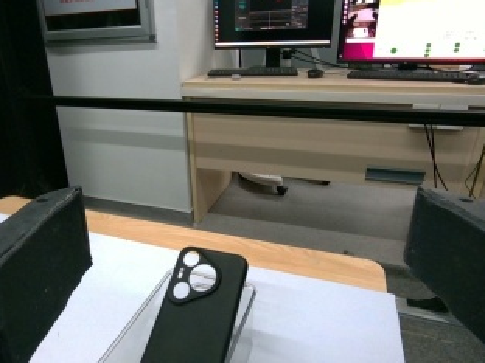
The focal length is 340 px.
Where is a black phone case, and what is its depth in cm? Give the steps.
Location: (195, 323)
Endpoints: (164, 302), (233, 319)
Span in the image = sqrt((233 - 164)^2 + (319 - 302)^2) = 71 px
True span: about 7.2 cm
Distance from the camera = focal length * true span / span in the image = 340 * 7.2 / 71 = 34.5 cm
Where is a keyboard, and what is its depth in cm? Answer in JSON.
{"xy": [254, 72], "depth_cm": 164.9}
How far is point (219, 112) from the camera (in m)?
1.186
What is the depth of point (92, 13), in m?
1.524
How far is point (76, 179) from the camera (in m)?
1.977
